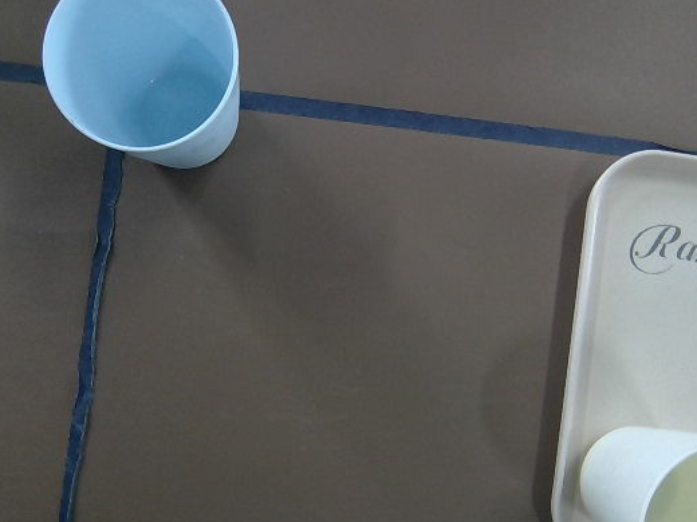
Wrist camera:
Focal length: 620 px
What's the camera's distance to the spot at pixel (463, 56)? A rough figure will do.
About 34 cm from the camera.
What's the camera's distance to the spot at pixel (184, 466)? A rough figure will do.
About 31 cm from the camera.
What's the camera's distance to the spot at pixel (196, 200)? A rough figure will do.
About 33 cm from the camera.
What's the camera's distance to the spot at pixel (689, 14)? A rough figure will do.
About 35 cm from the camera.
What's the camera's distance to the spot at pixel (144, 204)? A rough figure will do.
About 32 cm from the camera.
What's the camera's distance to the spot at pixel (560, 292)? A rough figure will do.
About 33 cm from the camera.
